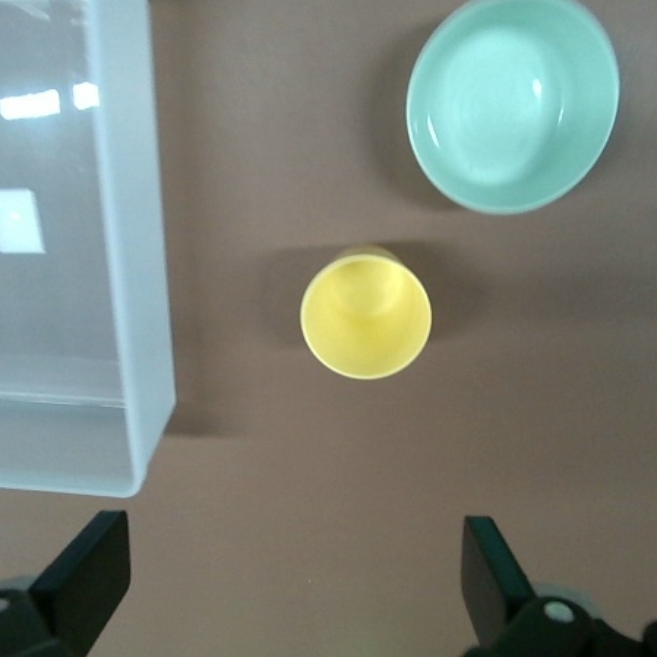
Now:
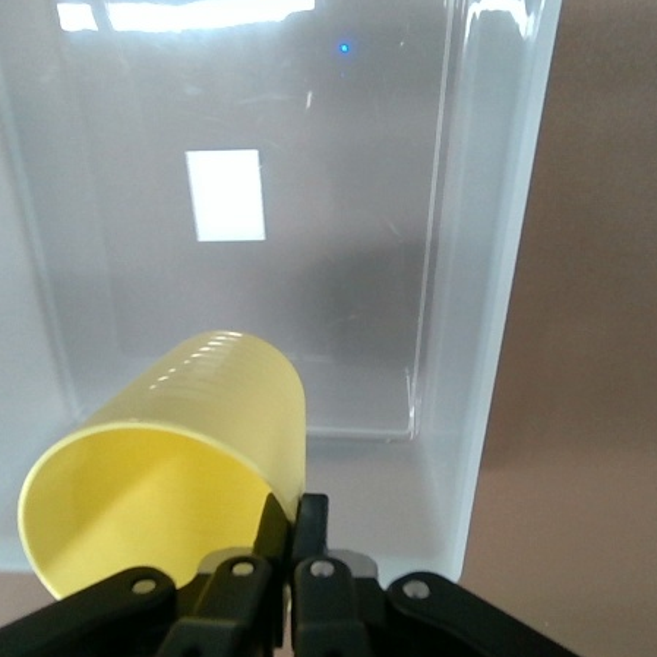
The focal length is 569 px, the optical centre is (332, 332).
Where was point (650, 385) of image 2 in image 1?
hidden
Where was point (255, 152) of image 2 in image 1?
[29, 192]
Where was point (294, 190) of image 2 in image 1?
[58, 219]
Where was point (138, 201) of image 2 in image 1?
out of view
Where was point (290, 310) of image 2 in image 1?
[65, 305]
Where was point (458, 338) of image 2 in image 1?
[150, 319]
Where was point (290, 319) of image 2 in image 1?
[65, 312]
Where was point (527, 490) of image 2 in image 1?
[260, 457]
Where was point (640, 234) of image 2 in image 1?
[297, 254]
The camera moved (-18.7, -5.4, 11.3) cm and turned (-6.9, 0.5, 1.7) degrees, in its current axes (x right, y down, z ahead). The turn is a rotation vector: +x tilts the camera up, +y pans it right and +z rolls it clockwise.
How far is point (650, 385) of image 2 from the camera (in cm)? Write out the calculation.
In image 1: hidden, so can't triangulate
Depth by eye ≈ 32.5 cm
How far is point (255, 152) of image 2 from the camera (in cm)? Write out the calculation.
In image 1: (29, 192)
Lens distortion: small
Without the rotation = (29, 192) rotated by (6.9, -0.5, -1.7) degrees = (6, 126)
Parallax in x = 6 - 255 = -249 px
Pixels from centre = 6 - 332 = -326 px
Depth = (focal length · move right - pixels from centre · move ahead) / parallax = (569 · (-18.7) - (-326) · 11.3) / (-249) = (-10640.3 - (-3683.8)) / (-249) = -6956.5 / (-249) = 27.9 cm
